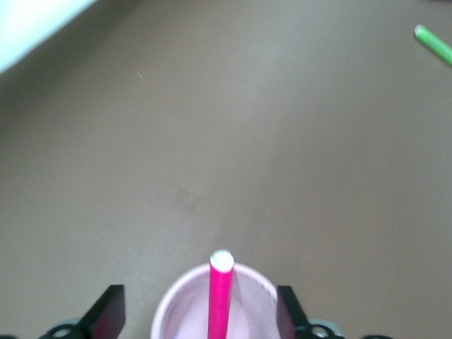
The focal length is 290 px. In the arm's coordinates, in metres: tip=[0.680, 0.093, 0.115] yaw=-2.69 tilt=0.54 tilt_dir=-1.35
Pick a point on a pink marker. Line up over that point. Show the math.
Pink marker: pixel (219, 305)
Spot straight below the gripper: (195, 302)
Gap right in the picture ≈ 0.012 m
Gap up in the picture ≈ -0.005 m
Picture right, in the arm's axes = (cos(yaw), sin(yaw)) = (cos(-2.69), sin(-2.69)) = (-0.900, -0.436)
Picture up, in the arm's axes = (-sin(yaw), cos(yaw)) = (0.436, -0.900)
Move = gap right × picture right + gap up × picture up = 0.012 × (-0.900, -0.436) + (-0.005) × (0.436, -0.900) = (-0.013, -0.001) m
New position = tip + move = (0.680, 0.093) + (-0.013, -0.001) = (0.667, 0.092) m
Length of the move = √((-0.013)² + (-0.001)²) = 0.013 m
Lined up already (within 0.02 m)? 0.013 < 0.02, so yes
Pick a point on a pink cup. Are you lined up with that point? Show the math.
Pink cup: pixel (161, 325)
Spot straight below the gripper: (195, 302)
Gap right in the picture ≈ -0.024 m
Gap up in the picture ≈ -0.016 m
Picture right, in the arm's axes = (cos(yaw), sin(yaw)) = (cos(-2.69), sin(-2.69)) = (-0.900, -0.436)
Picture up, in the arm's axes = (-sin(yaw), cos(yaw)) = (0.436, -0.900)
Move = gap right × picture right + gap up × picture up = -0.024 × (-0.900, -0.436) + (-0.016) × (0.436, -0.900) = (0.015, 0.025) m
New position = tip + move = (0.680, 0.093) + (0.015, 0.025) = (0.695, 0.118) m
Length of the move = √(0.015² + 0.025²) = 0.029 m
Lined up (within 0.02 m)? 0.029 ≥ 0.02, so no
